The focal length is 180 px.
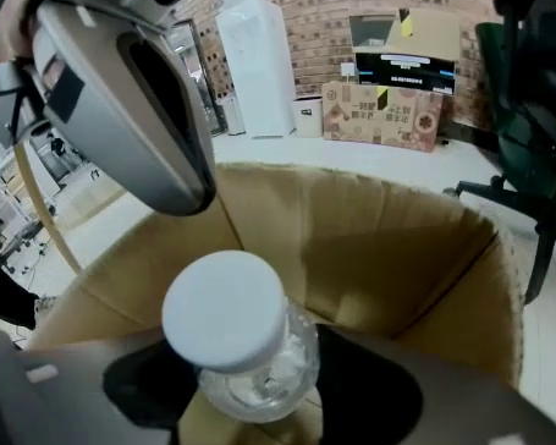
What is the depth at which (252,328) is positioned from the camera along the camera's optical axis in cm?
5.3

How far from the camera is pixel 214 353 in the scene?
4.9 centimetres

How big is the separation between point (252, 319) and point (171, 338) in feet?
0.095

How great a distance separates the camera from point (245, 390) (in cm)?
6.3

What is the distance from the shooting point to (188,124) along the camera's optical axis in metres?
0.065

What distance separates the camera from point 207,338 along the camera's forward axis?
51 millimetres

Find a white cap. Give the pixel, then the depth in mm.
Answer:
(224, 309), 56 mm

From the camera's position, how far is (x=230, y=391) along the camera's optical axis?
6.3 centimetres

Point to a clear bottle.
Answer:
(254,378)

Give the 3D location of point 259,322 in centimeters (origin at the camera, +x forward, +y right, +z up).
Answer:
(5.4, -0.5, -3.1)

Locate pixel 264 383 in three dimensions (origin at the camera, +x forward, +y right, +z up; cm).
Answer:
(6.5, -0.4, -7.0)

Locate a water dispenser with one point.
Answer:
[252, 31]

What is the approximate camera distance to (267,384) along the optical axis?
0.065m

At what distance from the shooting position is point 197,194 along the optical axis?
65mm

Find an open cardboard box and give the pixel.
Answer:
(392, 243)
